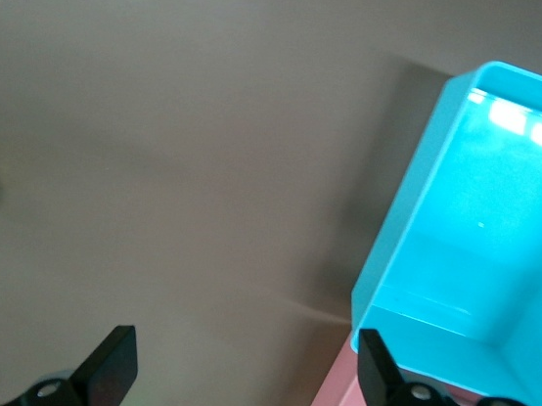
(1) What's the range from the camera to pixel [258, 202], in mm? Use a full sentence.
Solution: The camera sees pixel [258, 202] at a depth of 473 millimeters.
(2) Judge whether pixel [214, 36] lies more than 200 millimeters away from the camera.
Solution: yep
(3) What depth does the camera see pixel [409, 1] at, in mm? Use a full sentence.
Solution: The photo places pixel [409, 1] at a depth of 393 millimeters.
(4) How far into the scene is pixel [153, 222], counting from the camera, in mm? Use a full sentence.
Solution: Pixel [153, 222] lies at roughly 492 millimeters from the camera.
(5) Can you tell how far pixel [479, 189] is from the camera, in mm? Use a full sentence.
Solution: The z-distance from the camera to pixel [479, 189] is 448 millimeters.
(6) Estimate depth: pixel [49, 141]. (in mm) Use a full sentence.
Solution: Pixel [49, 141] sits 471 millimeters from the camera.
(7) i need the depth for pixel [519, 284]
(in mm) Use a full sentence.
Solution: The scene depth at pixel [519, 284] is 479 millimeters.
